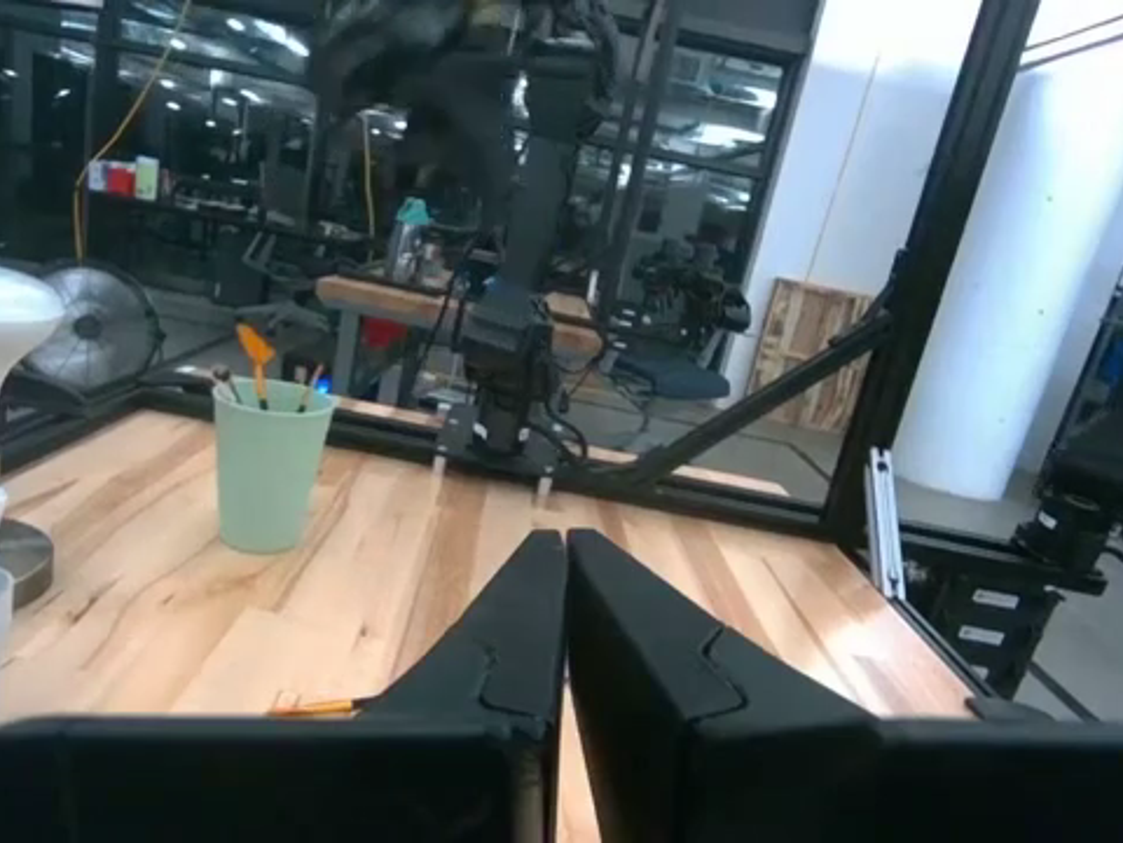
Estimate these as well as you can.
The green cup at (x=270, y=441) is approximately 6.6 cm in width.
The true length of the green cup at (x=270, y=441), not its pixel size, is 12.2 cm.
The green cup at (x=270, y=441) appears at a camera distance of 49.3 cm.
